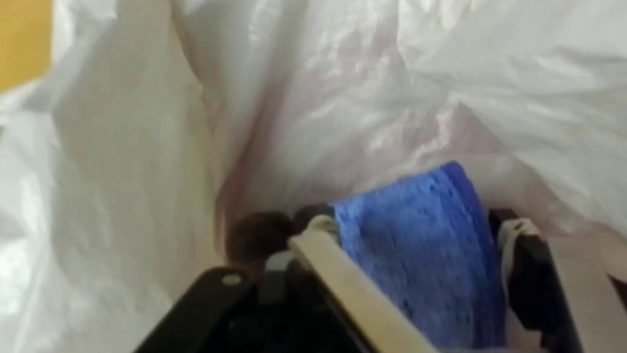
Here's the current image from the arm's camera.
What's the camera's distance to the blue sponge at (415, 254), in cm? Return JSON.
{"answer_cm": 16.1}
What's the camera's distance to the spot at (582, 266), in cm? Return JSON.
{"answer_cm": 12.6}
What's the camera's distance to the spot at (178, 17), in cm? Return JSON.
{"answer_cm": 24.6}
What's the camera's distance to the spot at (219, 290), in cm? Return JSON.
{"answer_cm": 10.9}
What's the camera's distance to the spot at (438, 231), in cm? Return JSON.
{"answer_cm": 16.0}
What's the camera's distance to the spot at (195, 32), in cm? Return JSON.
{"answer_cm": 24.7}
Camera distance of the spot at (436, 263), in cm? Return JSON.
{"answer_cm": 16.0}
